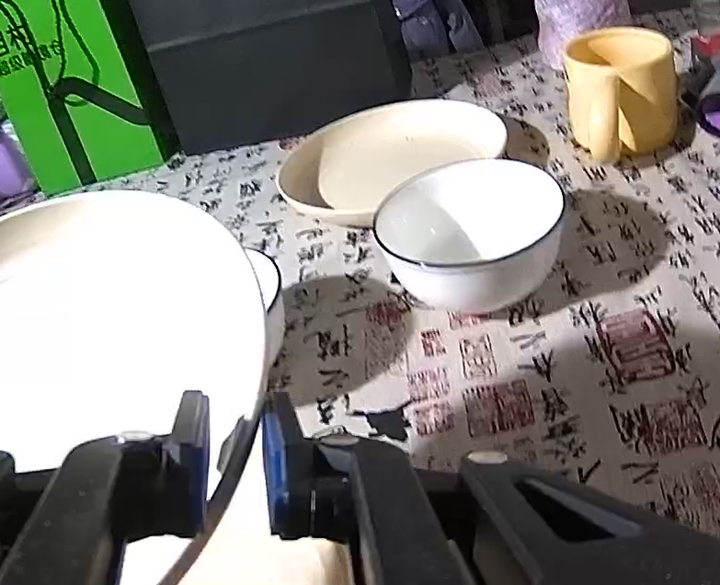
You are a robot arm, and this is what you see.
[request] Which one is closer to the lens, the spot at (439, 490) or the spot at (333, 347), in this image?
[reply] the spot at (439, 490)
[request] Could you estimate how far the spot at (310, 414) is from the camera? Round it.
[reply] 0.39 meters
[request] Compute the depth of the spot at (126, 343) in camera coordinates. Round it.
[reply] 0.19 meters
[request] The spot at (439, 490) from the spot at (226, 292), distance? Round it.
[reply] 0.11 meters
